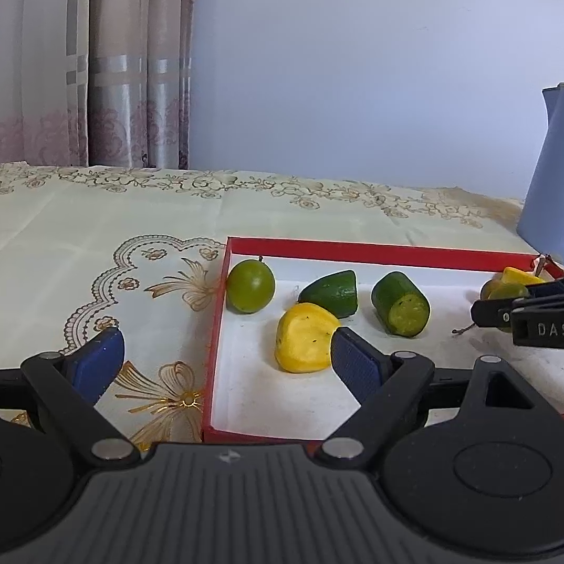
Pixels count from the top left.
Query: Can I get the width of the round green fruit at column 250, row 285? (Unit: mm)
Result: Approximately 34 millimetres.
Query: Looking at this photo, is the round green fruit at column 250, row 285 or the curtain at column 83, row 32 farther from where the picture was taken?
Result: The farther one is the curtain.
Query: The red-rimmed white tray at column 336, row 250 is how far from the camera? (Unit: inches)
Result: 12.1 inches from the camera.
